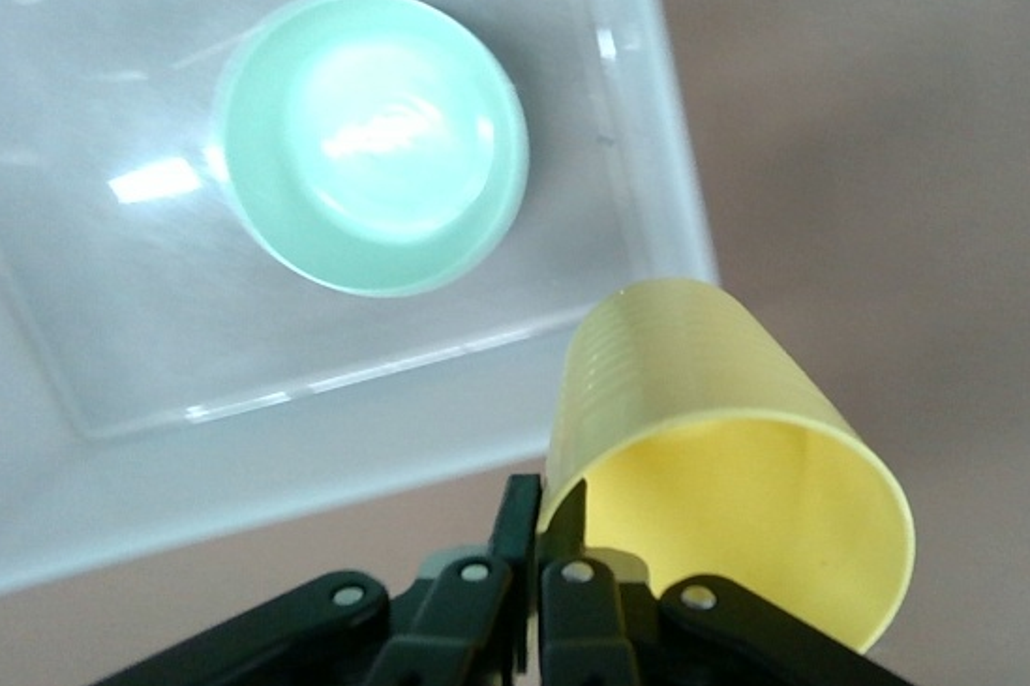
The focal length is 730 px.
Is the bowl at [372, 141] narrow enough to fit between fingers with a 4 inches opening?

No

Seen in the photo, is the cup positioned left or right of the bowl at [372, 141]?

Right

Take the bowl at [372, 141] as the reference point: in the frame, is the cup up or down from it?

Down

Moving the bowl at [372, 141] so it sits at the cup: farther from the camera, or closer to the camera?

Closer

